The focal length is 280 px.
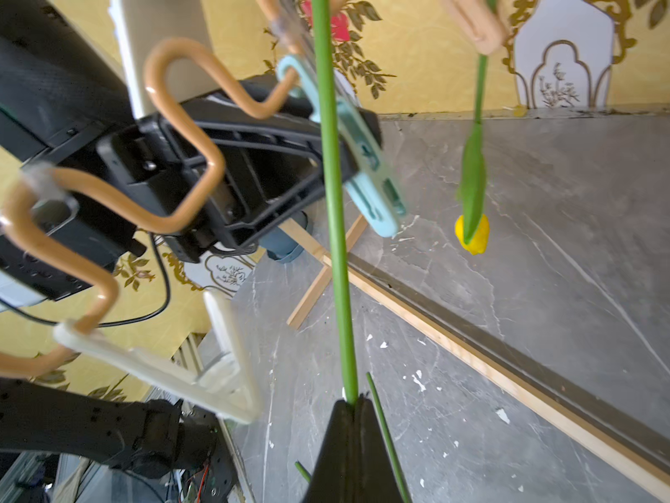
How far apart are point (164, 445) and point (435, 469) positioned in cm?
39.6

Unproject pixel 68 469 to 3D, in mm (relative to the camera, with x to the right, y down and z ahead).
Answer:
(-740, 565, 820)

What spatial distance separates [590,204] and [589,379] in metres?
0.202

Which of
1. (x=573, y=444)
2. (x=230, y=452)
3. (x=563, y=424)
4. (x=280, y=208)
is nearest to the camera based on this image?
(x=280, y=208)

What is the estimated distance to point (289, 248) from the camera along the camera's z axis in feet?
2.101

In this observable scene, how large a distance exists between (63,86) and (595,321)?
0.457 m

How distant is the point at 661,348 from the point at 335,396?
1.210 feet

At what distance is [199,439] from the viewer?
1.610 ft

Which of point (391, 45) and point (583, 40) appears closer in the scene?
point (583, 40)

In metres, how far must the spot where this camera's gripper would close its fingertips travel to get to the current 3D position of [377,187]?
0.080

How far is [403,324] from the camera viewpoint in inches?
16.39

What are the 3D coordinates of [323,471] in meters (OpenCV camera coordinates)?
(-0.003, 0.049, 0.068)

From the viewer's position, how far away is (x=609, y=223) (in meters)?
0.322

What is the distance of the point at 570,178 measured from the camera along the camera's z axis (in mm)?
375

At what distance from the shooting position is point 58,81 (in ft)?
0.472

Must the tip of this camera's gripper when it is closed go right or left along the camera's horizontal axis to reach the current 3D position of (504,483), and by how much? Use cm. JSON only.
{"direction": "right", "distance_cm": 16.2}

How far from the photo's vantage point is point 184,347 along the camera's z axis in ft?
2.515

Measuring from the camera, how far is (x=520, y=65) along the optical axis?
17.61 inches

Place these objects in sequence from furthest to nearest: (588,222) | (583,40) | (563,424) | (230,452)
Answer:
(230,452)
(583,40)
(588,222)
(563,424)

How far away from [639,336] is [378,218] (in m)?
0.325

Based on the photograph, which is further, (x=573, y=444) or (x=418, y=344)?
(x=418, y=344)

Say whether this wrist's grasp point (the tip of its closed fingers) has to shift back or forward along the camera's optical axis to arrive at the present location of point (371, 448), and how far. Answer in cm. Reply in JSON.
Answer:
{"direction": "back", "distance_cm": 2.4}

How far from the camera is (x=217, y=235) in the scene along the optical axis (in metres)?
0.149

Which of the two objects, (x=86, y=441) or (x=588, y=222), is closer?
(x=588, y=222)

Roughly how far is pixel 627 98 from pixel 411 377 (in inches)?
18.85

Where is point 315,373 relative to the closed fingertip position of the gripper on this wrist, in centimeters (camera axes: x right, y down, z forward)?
(-3.5, 13.6, 37.1)

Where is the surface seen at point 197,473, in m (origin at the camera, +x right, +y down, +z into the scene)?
(-0.236, 0.358, 0.498)
